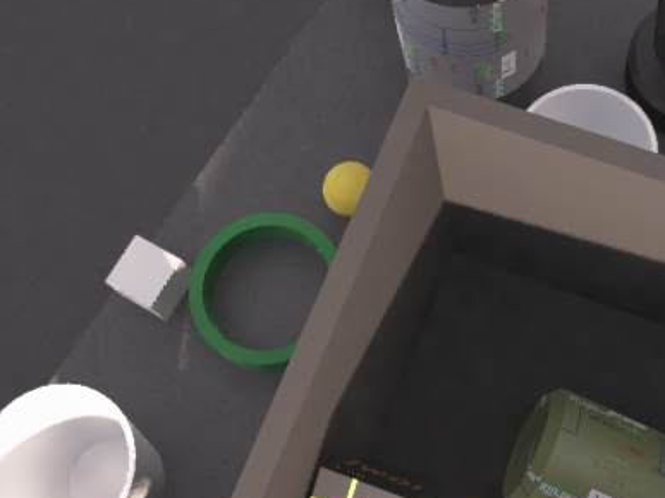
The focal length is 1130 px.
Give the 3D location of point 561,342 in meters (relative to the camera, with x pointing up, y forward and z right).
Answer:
(-0.055, 0.654, 0.133)

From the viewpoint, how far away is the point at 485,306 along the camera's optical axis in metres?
0.667

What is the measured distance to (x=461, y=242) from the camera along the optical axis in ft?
2.146

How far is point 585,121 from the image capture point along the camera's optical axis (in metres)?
0.634

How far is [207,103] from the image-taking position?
1504 mm

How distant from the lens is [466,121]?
474 mm

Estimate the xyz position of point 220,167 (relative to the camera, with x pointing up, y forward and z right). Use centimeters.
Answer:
(5.2, 72.3, -7.0)

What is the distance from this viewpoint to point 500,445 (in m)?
0.642

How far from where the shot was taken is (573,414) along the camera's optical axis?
1.845 ft

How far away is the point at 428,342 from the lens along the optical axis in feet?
2.186

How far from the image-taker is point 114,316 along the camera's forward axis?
705mm

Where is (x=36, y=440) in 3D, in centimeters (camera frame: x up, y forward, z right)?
(-10.3, 63.3, -15.8)
